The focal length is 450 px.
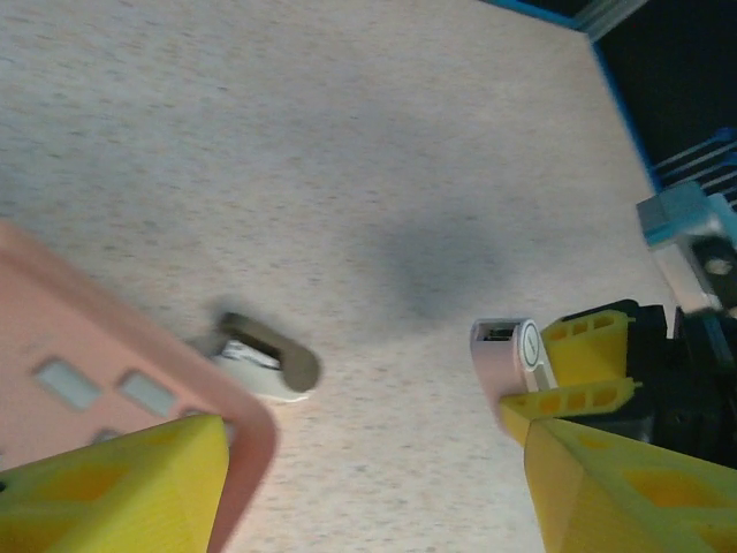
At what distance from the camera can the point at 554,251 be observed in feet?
1.55

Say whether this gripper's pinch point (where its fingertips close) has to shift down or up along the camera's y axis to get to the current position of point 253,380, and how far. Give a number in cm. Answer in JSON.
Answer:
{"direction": "down", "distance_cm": 2.4}

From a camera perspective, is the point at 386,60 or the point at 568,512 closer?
the point at 568,512

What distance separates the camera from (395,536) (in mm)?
285

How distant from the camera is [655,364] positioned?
211 mm

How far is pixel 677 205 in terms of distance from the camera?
169mm

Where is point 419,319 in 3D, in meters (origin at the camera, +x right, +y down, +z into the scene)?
(0.040, 0.034, 0.350)

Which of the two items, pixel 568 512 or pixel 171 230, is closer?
pixel 568 512

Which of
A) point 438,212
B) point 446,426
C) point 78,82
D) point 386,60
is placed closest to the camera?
point 78,82

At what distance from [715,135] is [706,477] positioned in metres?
0.73

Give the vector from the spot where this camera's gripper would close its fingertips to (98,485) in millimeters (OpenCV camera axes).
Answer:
(-44, -1, -23)

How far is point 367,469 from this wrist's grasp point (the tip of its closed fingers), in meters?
0.22

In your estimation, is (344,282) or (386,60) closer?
(344,282)

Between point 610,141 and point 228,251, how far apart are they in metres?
0.57

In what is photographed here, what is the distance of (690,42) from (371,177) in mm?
572

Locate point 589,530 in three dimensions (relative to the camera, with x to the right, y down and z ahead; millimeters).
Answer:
(34, 39, 67)

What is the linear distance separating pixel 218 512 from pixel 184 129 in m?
0.23

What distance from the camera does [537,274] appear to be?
1.456ft

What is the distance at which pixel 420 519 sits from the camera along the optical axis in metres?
0.30

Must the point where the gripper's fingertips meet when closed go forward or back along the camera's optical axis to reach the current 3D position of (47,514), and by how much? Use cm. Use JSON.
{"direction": "back", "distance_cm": 3.6}

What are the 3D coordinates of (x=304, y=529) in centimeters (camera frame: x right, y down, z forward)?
(-3.7, 14.7, 25.8)

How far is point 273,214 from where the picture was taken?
0.31 m

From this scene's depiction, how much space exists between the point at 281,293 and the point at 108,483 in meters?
0.23

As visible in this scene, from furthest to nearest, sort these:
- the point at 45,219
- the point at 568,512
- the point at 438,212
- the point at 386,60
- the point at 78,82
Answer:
the point at 386,60
the point at 438,212
the point at 78,82
the point at 45,219
the point at 568,512

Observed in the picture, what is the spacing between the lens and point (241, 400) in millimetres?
244

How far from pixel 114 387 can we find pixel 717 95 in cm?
77.9

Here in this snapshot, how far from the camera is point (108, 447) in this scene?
0.242 ft
